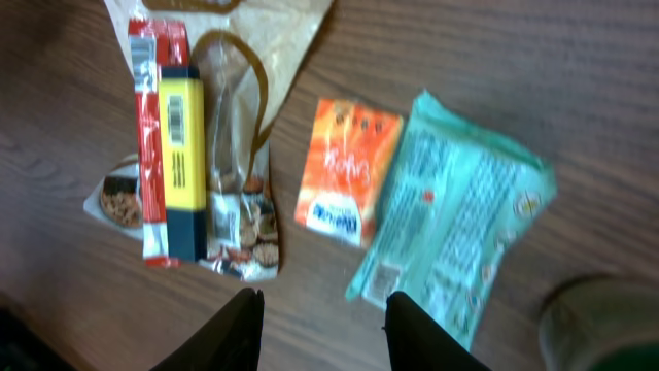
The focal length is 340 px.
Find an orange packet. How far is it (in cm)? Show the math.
Position in the image: (345, 170)
Edge pixels: (328, 234), (362, 105)
Size in the image = √((362 - 328)² + (234 - 105)²) = 133 px
Actual size ≈ 7.6 cm
Depth = focal length × actual size / size in the image = 340 × 7.6 / 133 = 19.4 cm
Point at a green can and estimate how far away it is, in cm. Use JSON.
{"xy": [597, 330], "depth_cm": 13.4}
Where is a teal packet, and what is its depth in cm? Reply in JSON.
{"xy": [453, 227], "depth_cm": 16.8}
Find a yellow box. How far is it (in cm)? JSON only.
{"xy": [180, 155], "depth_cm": 19.4}
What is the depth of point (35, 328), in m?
0.380
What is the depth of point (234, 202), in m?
0.212
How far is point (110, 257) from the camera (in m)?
0.314
